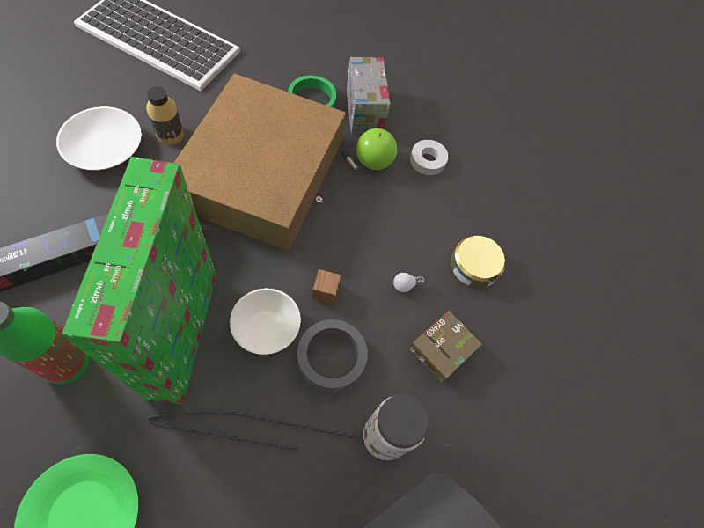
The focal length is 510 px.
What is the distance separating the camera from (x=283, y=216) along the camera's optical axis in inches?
30.56

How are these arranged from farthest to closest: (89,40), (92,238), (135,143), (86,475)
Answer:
(89,40) > (135,143) > (92,238) > (86,475)

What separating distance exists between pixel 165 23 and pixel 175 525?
907mm

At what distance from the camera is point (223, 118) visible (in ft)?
2.784

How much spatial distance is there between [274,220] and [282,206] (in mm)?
29

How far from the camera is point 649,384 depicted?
795 millimetres

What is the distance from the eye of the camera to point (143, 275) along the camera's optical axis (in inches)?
19.20

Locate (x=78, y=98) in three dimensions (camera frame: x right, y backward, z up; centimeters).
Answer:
(-50.2, -93.2, 30.5)

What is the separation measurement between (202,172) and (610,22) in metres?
1.013

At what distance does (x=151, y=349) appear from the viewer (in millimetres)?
545

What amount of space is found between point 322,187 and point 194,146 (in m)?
0.225

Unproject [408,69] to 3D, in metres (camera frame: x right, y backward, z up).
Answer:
(0.117, -1.049, 0.401)

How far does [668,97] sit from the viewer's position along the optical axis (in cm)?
109.0

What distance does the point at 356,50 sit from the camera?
1059mm

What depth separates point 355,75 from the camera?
91.7cm

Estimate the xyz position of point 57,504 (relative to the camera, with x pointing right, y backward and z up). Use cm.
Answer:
(-37.2, -64.0, -30.4)

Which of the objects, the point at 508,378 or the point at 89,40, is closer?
the point at 508,378

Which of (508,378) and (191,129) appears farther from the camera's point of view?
(191,129)

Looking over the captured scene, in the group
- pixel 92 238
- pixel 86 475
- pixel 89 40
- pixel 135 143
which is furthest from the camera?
pixel 89 40

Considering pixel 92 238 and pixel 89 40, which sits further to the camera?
pixel 89 40

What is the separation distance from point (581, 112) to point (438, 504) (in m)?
1.020

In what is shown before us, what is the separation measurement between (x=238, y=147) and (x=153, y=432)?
0.449 metres

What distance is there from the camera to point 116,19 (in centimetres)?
100.9
